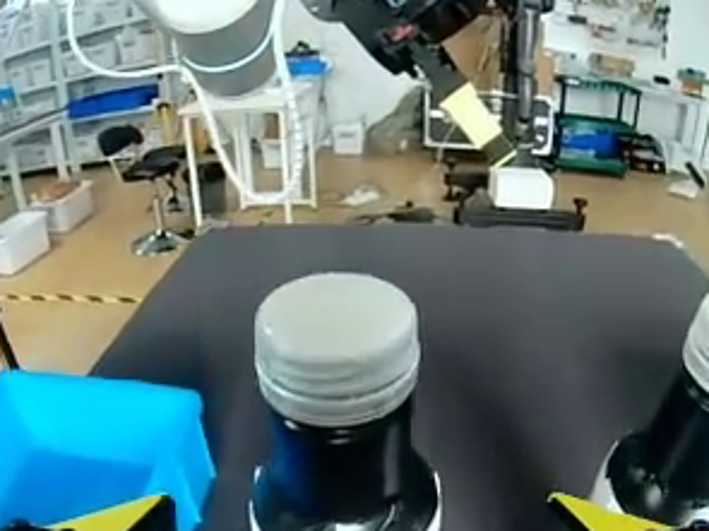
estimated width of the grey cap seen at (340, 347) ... 3.7 centimeters
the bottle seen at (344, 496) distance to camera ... 12.7 centimeters
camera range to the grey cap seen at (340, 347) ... 10.8 centimeters
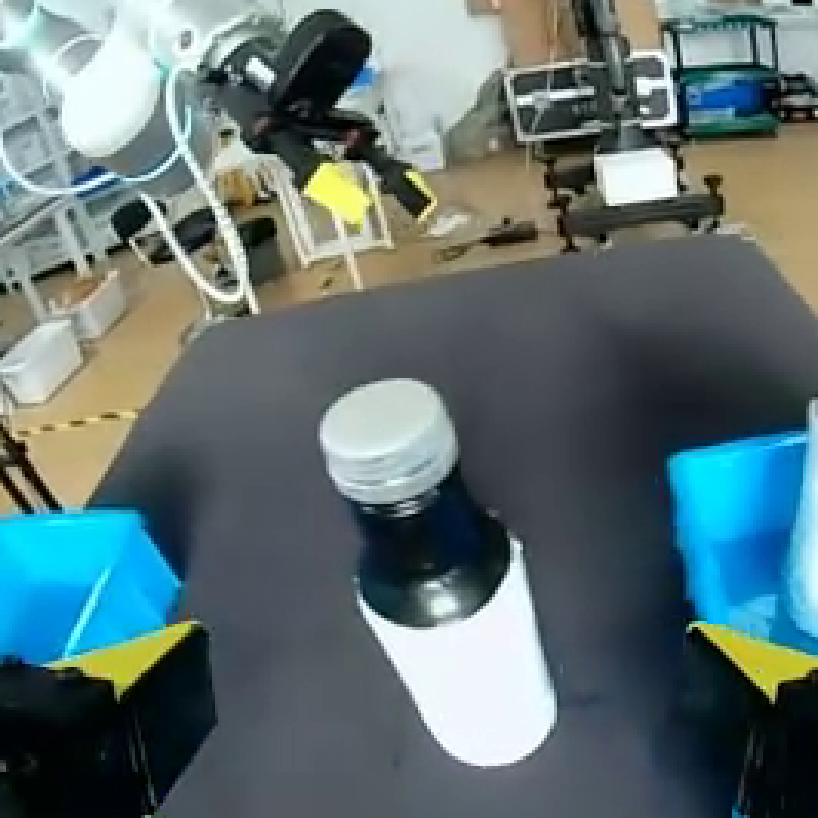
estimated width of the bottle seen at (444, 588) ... 6.1 centimeters
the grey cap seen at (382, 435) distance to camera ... 19.1 centimeters
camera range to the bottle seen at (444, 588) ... 21.5 centimeters
